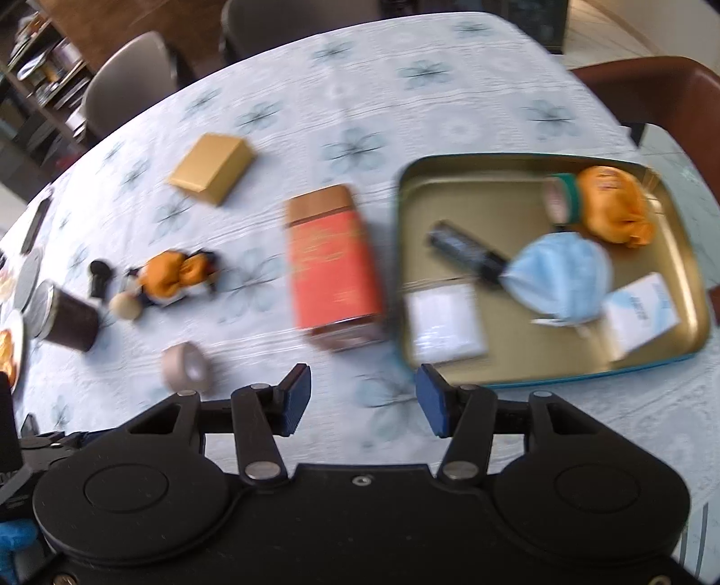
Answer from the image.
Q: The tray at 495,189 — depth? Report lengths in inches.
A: Roughly 12.2 inches.
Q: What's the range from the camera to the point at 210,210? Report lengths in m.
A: Roughly 0.382 meters.
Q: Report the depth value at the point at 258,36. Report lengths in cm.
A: Roughly 83.8 centimeters.
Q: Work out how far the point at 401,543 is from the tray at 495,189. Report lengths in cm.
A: Roughly 32.9 centimeters.
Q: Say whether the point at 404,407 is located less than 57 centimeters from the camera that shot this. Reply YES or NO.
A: YES.
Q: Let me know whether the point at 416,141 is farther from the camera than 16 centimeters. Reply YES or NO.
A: YES.
